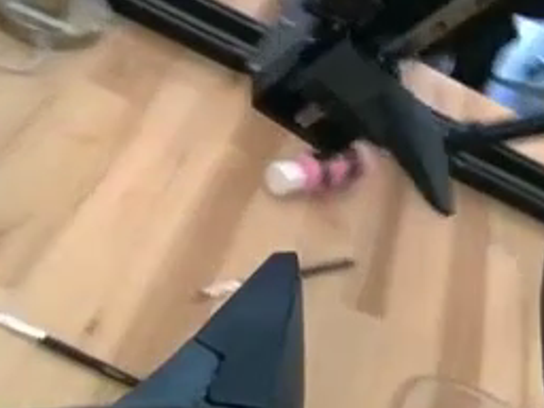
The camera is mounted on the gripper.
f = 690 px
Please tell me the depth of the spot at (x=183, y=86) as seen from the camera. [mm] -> The depth is 646 millimetres.
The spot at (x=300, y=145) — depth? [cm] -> The depth is 64.7 centimetres.
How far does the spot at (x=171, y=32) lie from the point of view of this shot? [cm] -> That's 68.7 centimetres.
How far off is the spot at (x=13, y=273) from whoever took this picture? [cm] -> 46.5 centimetres.
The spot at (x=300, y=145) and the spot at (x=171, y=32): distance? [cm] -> Approximately 17.4 centimetres.
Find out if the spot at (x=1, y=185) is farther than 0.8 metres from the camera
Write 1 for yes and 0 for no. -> 0
